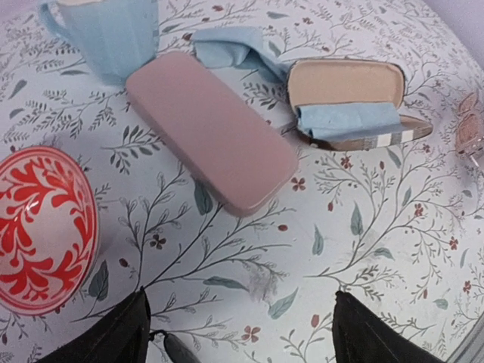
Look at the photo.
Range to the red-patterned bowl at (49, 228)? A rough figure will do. Estimated at 17 cm.
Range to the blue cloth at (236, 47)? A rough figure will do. Estimated at 24 cm.
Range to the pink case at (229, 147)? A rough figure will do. Estimated at 19 cm.
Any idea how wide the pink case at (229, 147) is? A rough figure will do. About 7 cm, judging by the image.
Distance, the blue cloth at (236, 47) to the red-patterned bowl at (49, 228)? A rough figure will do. They're about 24 cm apart.
